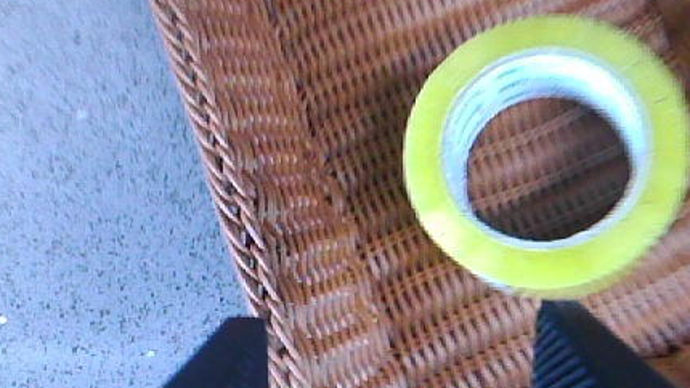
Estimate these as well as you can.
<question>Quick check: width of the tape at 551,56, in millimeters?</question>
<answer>113 millimeters</answer>
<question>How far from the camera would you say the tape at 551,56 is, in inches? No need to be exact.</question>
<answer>12 inches</answer>
